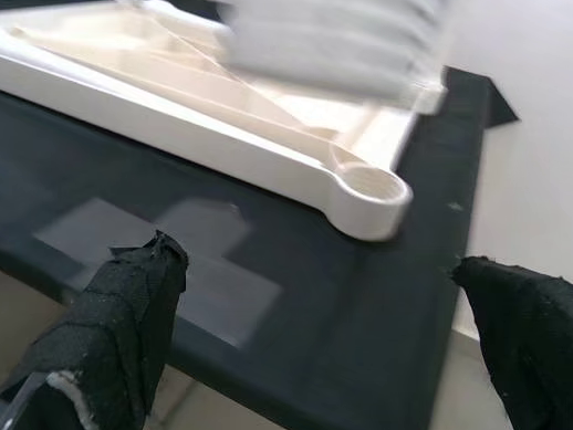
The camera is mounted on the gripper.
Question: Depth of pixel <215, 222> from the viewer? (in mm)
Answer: 322mm, roughly.

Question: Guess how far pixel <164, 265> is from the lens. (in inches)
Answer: Looks like 3.5in.

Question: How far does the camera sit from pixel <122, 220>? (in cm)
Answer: 31.4cm, roughly.

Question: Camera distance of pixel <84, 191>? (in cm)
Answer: Roughly 33.6cm.

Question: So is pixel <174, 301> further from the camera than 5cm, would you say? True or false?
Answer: true

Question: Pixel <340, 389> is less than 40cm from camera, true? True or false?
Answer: true

